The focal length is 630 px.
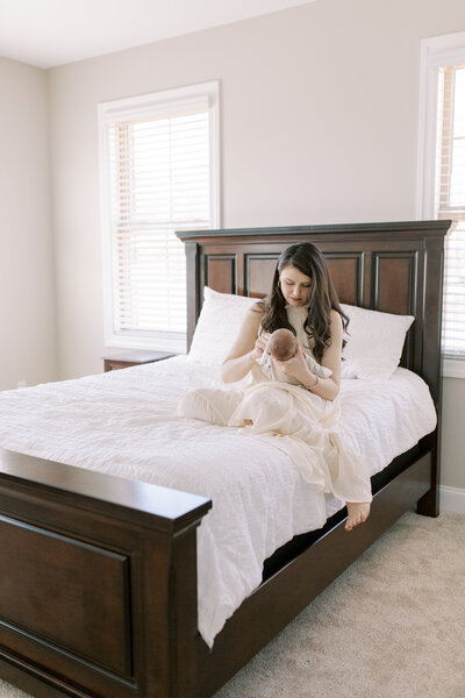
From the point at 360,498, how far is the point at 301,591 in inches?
13.3

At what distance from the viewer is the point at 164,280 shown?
4.29 m

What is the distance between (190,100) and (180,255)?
97 centimetres

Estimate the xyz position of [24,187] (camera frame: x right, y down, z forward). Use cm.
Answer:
(-150, -117, 454)

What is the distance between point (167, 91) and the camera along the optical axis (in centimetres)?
400

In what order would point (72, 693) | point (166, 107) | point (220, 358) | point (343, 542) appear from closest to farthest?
point (72, 693) < point (343, 542) < point (220, 358) < point (166, 107)

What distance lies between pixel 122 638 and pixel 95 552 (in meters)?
0.20

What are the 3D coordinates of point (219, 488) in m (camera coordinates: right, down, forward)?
(-0.03, 0.35, 1.57)

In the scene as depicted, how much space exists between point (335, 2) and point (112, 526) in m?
3.07

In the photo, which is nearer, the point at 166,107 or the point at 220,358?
the point at 220,358

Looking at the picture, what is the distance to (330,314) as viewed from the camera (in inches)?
93.0

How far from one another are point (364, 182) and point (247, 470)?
218cm

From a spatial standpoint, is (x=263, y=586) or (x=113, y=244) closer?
(x=263, y=586)

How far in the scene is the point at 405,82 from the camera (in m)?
3.18

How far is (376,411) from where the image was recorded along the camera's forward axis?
2.46m

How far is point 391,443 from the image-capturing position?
8.18 ft

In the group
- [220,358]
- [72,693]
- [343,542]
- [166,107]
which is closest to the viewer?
[72,693]

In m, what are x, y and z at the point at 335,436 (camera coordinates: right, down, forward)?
(0.33, 0.28, 2.02)

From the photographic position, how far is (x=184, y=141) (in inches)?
159

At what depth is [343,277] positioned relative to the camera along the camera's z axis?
329 cm

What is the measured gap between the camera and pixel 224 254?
373cm

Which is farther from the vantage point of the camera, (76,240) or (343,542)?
(76,240)

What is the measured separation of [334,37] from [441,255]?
136 centimetres
